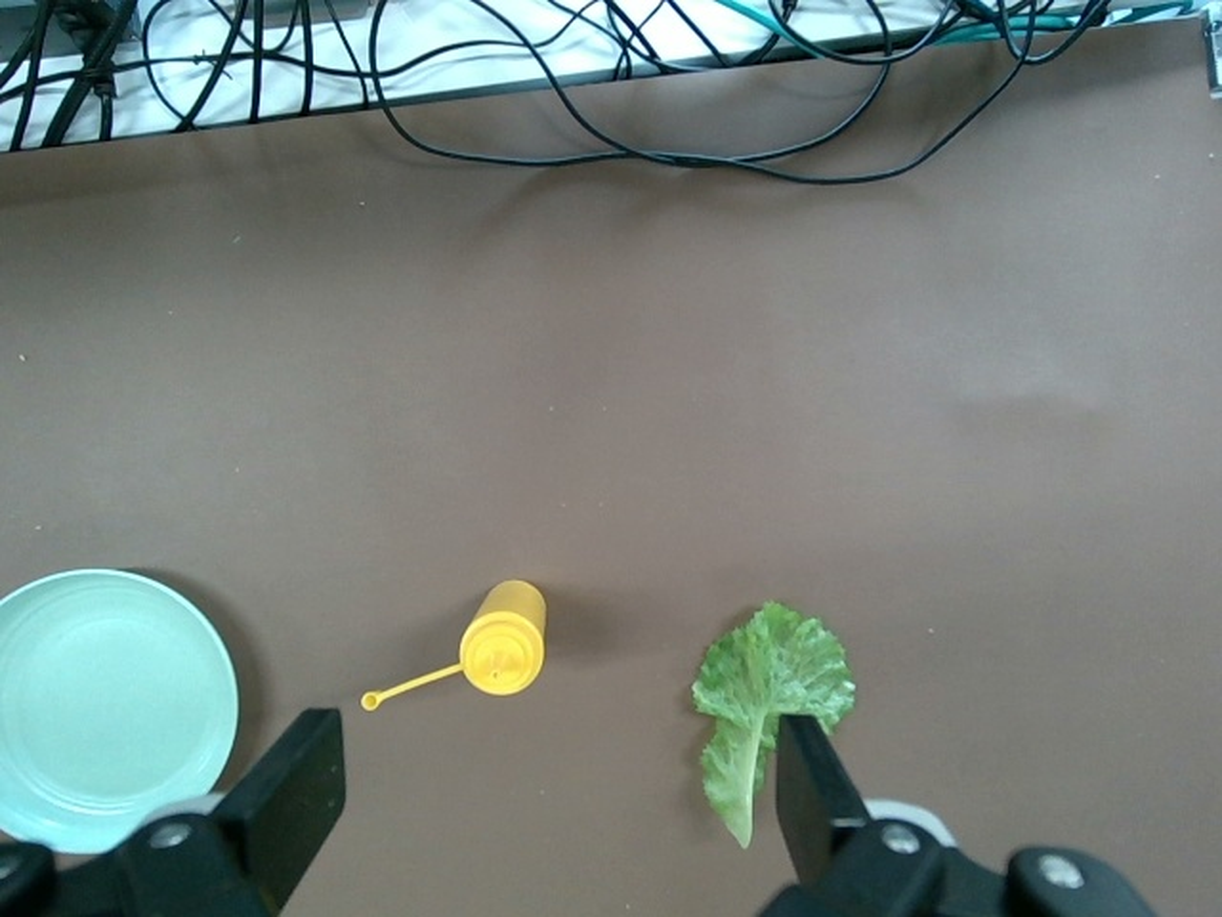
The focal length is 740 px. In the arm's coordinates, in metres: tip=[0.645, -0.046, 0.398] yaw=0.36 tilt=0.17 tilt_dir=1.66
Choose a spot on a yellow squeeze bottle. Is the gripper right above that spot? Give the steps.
Yellow squeeze bottle: pixel (503, 640)
Spot straight below the gripper: (573, 568)
Gap right in the image: about -0.039 m
Gap up in the image: about -0.026 m
Image right, in the arm's axes = (cos(yaw), sin(yaw)) = (cos(0.36), sin(0.36)) = (0.936, 0.352)
Image up, in the arm's axes = (-sin(yaw), cos(yaw)) = (-0.352, 0.936)
Move = gap right * image right + gap up * image up = -0.039 * (0.936, 0.352) + (-0.026) * (-0.352, 0.936) = (-0.027, -0.038) m
Target = tip + move = (0.645, -0.046) + (-0.027, -0.038) = (0.618, -0.084) m
Distance to move = sqrt((-0.027)^2 + (-0.038)^2) = 0.047 m
Lined up (within 0.02 m)? 0.047 >= 0.02, so no
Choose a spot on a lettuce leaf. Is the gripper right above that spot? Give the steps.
Lettuce leaf: pixel (778, 663)
Spot straight below the gripper: (573, 568)
Gap right in the image: about 0.154 m
Gap up in the image: about -0.073 m
Image right, in the arm's axes = (cos(yaw), sin(yaw)) = (cos(0.36), sin(0.36)) = (0.936, 0.352)
Image up, in the arm's axes = (-sin(yaw), cos(yaw)) = (-0.352, 0.936)
Move = gap right * image right + gap up * image up = 0.154 * (0.936, 0.352) + (-0.073) * (-0.352, 0.936) = (0.170, -0.014) m
Target = tip + move = (0.645, -0.046) + (0.170, -0.014) = (0.815, -0.060) m
Distance to move = sqrt(0.170^2 + (-0.014)^2) = 0.171 m
Lined up (within 0.02 m)? 0.171 >= 0.02, so no
